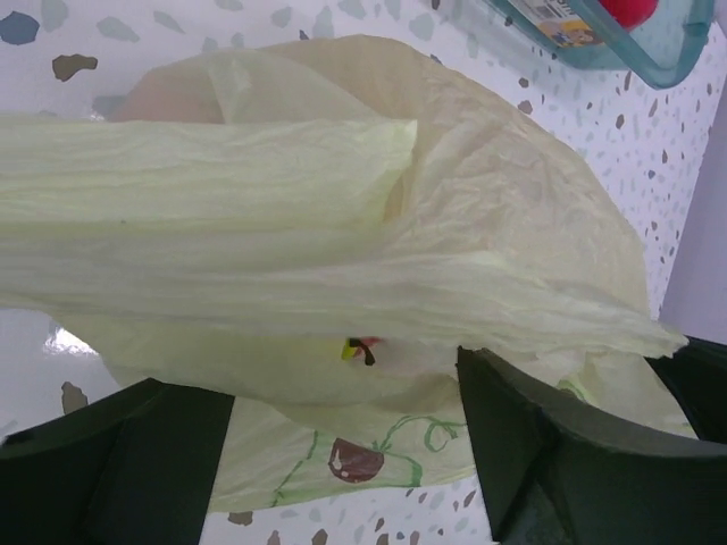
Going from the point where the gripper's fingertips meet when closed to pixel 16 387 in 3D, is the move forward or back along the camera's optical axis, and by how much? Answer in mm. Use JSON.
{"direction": "forward", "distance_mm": 63}

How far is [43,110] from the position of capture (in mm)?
199

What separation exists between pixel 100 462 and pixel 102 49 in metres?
0.212

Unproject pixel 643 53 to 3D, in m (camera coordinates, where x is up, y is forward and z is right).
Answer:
(0.169, 0.333, 0.208)

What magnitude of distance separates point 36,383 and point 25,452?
195 mm

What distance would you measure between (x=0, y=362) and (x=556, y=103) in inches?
18.03

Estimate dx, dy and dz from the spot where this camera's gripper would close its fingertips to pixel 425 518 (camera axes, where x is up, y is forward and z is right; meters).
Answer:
(-0.202, 0.262, 0.059)

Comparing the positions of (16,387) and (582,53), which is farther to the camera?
(582,53)

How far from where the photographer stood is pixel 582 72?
1.424ft

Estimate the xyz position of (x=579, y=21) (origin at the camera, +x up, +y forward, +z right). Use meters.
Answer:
(0.185, 0.317, 0.151)

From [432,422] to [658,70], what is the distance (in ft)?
1.172

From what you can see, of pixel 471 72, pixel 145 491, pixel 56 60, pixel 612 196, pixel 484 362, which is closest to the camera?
pixel 145 491

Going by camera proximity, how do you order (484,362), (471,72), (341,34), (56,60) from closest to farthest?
1. (484,362)
2. (56,60)
3. (341,34)
4. (471,72)

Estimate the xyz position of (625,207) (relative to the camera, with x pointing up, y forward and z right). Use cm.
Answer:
(8.3, 53.0, 30.7)

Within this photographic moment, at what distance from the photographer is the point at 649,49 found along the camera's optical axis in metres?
0.398

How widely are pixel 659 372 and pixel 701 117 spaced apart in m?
0.583

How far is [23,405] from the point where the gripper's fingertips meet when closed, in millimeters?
179

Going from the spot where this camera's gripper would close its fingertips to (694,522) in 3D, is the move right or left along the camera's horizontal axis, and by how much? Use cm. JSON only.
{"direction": "right", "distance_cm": 4.3}

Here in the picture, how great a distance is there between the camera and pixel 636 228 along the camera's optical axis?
55.7cm

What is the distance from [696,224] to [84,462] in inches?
31.96

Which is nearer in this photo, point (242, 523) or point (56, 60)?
point (56, 60)

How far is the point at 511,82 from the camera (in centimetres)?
37.7

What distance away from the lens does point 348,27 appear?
0.917 ft

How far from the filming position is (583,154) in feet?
1.502

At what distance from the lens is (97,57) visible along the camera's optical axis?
0.208 meters

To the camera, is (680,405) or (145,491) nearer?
(145,491)

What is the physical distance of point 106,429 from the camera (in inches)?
3.00
